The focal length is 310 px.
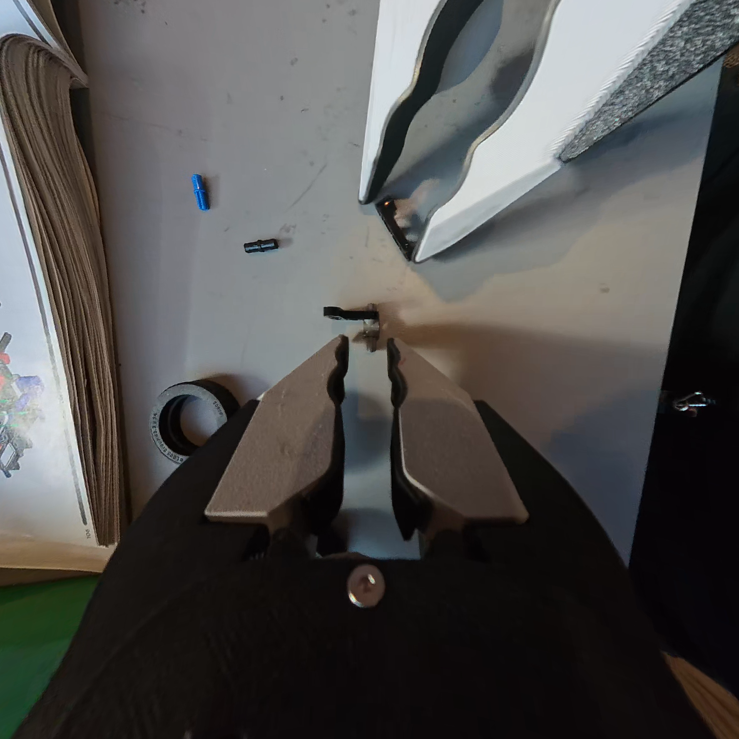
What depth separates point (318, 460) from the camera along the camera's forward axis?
0.076m

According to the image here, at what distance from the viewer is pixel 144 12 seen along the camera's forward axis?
156mm

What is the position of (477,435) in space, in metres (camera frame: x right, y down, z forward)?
(0.029, 0.018, 0.083)

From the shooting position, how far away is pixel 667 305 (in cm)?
14.1

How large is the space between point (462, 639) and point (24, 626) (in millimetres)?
206

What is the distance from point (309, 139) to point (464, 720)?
19.8 centimetres

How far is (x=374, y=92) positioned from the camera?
0.111 meters

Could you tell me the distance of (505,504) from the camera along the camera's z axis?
0.217ft

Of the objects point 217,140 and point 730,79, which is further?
point 730,79

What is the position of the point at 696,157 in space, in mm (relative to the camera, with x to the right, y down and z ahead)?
(143, -93, 136)

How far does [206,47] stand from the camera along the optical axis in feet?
0.507

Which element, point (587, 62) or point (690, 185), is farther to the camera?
point (690, 185)

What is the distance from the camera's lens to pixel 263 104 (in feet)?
0.504

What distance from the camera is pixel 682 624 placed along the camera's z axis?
0.523 feet

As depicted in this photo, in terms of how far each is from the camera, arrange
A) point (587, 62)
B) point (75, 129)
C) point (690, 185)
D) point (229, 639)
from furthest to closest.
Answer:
point (75, 129) > point (690, 185) > point (587, 62) > point (229, 639)

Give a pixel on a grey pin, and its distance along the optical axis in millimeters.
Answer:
[370,334], 154 millimeters

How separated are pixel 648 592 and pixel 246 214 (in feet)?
0.974

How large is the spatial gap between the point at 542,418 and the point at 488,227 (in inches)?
3.75
